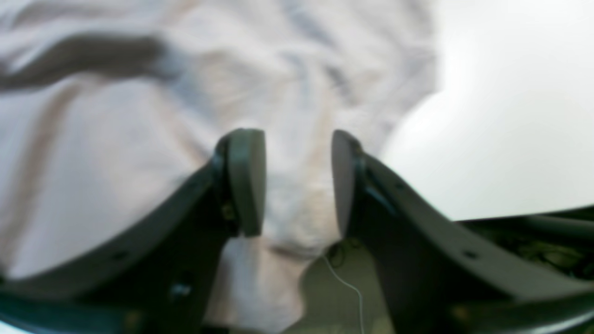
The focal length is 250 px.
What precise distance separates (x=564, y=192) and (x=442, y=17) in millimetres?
170

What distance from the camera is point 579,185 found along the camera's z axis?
0.203 m

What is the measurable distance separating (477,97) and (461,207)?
3.39 inches

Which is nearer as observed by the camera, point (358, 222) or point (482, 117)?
point (358, 222)

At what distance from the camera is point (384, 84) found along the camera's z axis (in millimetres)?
184

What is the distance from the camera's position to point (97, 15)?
0.516ft

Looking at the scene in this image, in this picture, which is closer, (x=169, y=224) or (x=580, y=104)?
(x=169, y=224)

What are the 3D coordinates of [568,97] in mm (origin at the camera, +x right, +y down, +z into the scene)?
(225, -59, 208)

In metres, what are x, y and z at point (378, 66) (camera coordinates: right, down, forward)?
(0.058, -0.073, 0.184)

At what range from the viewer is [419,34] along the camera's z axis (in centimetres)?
19.1

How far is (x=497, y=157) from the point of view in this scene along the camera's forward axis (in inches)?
7.62

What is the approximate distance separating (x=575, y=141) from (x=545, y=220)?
0.260 ft

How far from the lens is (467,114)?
193 mm

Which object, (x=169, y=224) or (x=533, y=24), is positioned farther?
(x=533, y=24)

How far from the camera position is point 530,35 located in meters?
0.206

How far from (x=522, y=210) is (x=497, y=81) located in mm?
102

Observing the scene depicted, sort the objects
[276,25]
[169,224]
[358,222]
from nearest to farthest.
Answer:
1. [169,224]
2. [358,222]
3. [276,25]

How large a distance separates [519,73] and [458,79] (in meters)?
0.057

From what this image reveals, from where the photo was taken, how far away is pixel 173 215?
69 millimetres

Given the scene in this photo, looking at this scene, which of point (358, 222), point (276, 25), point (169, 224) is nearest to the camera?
point (169, 224)

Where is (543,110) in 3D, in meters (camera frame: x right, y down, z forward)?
(0.199, -0.046, 0.203)

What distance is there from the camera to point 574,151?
205 millimetres

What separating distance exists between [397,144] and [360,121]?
3.2 centimetres
